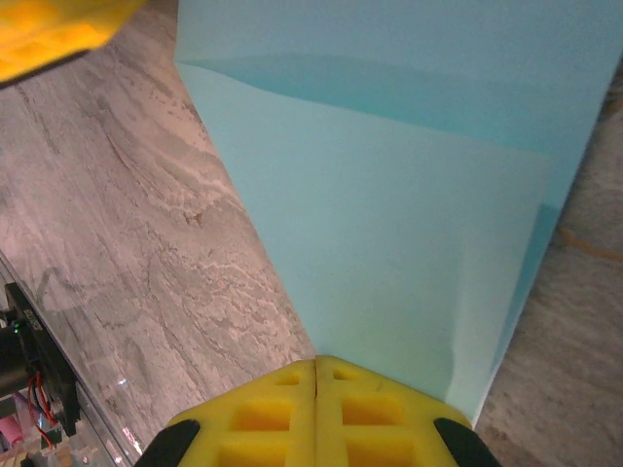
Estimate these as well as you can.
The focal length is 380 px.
Give me the depth of the spot at pixel 519,389. Measure in centimetres. Tell me briefly. Looks like 6.3 centimeters.
Is the gap between the camera and the spot at pixel 374,111 smaller than 15 centimeters? Return a boolean. True
Quick one: depth of the spot at pixel 516,88, in centimetres? Tell me briefly. About 5.4 centimeters from the camera.
